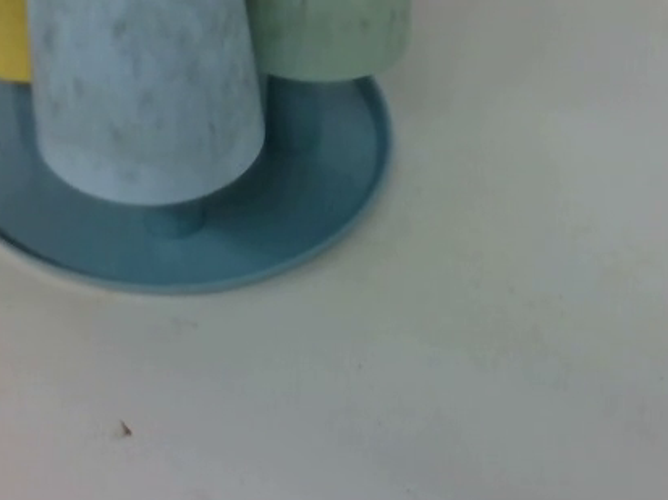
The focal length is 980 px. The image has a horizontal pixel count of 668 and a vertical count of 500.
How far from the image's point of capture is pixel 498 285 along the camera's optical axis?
0.397 meters

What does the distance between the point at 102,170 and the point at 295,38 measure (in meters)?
0.090

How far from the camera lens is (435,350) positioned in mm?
374

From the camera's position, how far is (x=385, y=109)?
1.517 ft

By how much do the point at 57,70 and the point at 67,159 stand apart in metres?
0.036

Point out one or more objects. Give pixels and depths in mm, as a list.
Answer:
- light blue cup (136, 65): 323 mm
- white table (613, 227): 423 mm
- stand (324, 178): 428 mm

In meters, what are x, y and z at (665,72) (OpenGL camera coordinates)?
(0.168, 0.090, -0.495)

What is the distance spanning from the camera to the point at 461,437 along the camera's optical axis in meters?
0.349

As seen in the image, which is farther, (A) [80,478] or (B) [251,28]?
(B) [251,28]

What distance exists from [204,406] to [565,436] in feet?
0.431

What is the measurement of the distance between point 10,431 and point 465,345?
16.6cm

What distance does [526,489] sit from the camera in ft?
1.107

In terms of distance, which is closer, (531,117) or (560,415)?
(560,415)

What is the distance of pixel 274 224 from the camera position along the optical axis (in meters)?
0.409

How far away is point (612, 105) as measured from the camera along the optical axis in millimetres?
475

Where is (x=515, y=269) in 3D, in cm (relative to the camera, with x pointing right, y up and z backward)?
(7.5, -0.8, -40.3)

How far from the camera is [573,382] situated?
368 millimetres

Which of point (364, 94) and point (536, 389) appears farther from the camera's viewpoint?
point (364, 94)
